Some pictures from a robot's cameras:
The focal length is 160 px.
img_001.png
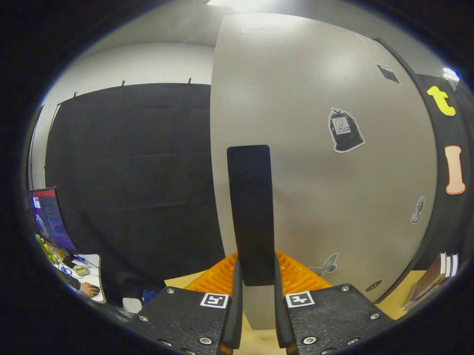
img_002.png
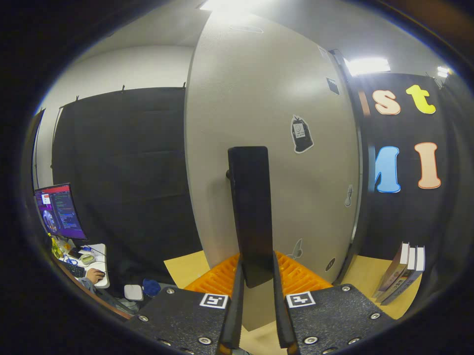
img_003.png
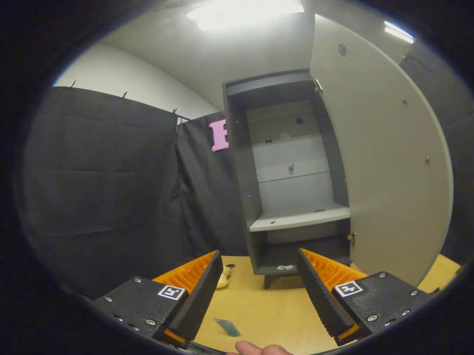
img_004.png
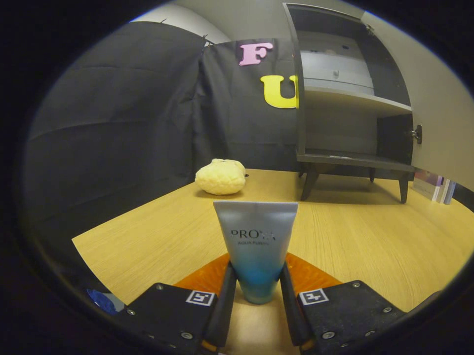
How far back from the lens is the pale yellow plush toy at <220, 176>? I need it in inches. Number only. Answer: 15.9
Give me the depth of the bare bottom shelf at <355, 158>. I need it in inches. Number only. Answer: 12.1
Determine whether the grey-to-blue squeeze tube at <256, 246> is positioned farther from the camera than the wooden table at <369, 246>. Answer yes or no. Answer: no
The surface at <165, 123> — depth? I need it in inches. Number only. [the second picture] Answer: 44.0
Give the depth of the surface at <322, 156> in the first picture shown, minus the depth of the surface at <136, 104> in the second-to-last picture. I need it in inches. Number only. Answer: -34.8
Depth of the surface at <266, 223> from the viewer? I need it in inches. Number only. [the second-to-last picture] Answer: 21.1
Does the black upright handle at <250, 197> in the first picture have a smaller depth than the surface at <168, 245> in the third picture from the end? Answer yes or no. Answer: yes
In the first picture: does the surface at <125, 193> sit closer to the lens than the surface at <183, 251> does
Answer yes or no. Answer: yes
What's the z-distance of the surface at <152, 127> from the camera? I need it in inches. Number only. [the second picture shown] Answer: 41.8
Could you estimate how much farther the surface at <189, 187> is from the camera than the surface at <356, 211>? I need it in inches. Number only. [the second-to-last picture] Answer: 32.2
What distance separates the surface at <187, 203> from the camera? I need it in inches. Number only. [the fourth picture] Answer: 15.3
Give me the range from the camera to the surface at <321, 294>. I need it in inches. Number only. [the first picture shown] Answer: 2.1
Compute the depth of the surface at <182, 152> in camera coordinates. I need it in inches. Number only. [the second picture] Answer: 47.8
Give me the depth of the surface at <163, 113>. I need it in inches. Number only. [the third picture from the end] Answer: 43.2
